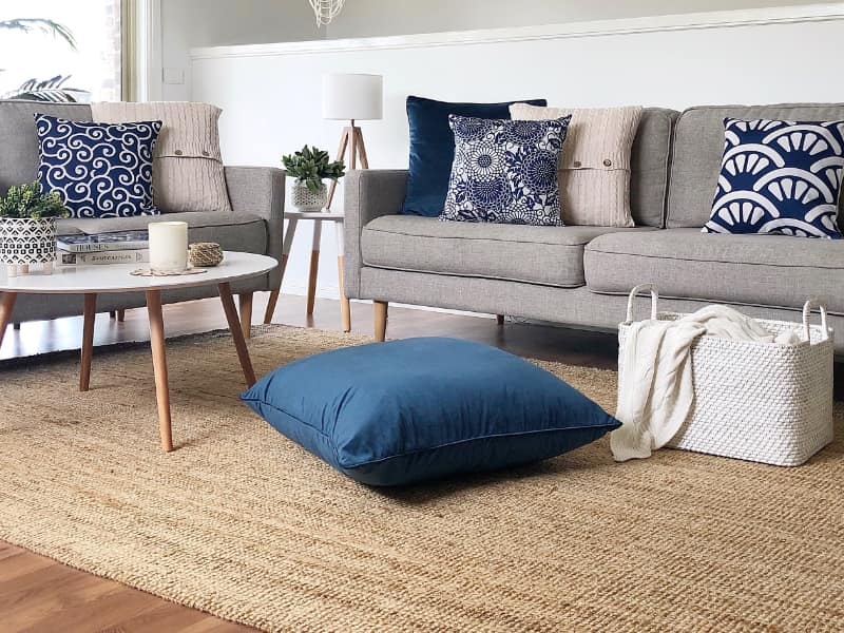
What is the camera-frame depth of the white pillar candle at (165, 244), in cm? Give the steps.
Edge pixels: (167, 221), (167, 273)
Actual size across the view ≈ 13.0 cm
Apparent size = 273 - 221 = 52 px
Focal length ≈ 1060 px
Distance = focal length * actual size / apparent size = 1060 * 13.0 / 52 = 265.0 cm
